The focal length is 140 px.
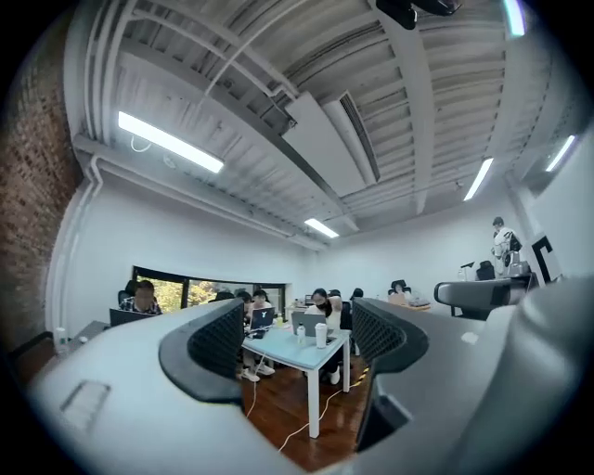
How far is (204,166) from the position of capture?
3.732ft

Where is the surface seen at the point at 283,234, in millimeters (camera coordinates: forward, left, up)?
(2962, 326, -30)

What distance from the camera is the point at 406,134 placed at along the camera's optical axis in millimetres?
1324

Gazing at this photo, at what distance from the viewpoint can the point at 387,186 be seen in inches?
93.82

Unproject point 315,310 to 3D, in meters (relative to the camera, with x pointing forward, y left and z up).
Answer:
(1.508, -0.190, -0.908)

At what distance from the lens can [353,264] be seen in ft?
11.685

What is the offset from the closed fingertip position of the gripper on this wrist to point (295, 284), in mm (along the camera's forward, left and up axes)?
(3729, 100, -1416)

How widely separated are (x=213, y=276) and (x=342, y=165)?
267.3 cm

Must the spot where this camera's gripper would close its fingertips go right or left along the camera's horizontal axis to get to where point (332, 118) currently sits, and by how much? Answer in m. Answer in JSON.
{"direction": "right", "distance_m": 0.305}

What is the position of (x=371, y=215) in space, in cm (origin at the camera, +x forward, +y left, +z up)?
(348.4, -194.6, 45.9)

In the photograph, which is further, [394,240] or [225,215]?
[394,240]

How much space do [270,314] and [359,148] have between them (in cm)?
212.3

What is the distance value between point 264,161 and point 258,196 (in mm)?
828

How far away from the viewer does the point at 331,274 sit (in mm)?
3868

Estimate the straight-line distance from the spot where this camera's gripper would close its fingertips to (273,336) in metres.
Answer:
1.435

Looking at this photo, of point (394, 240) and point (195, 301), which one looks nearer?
point (195, 301)

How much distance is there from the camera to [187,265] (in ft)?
6.133

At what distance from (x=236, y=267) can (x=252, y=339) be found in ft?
5.718

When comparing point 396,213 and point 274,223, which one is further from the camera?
point 396,213

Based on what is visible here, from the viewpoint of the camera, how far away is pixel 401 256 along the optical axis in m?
2.861

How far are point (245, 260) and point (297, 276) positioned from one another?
1.748 meters

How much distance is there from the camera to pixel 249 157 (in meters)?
1.716

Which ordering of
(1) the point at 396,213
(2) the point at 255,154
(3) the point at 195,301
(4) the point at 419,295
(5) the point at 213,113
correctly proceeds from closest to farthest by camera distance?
(5) the point at 213,113 < (2) the point at 255,154 < (3) the point at 195,301 < (4) the point at 419,295 < (1) the point at 396,213

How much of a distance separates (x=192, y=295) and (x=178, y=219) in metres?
1.282

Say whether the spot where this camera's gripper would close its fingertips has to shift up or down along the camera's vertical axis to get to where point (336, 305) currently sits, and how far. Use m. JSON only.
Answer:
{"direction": "down", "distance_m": 0.730}

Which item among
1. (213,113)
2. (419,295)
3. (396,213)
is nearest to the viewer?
(213,113)

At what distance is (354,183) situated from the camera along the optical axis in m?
1.880
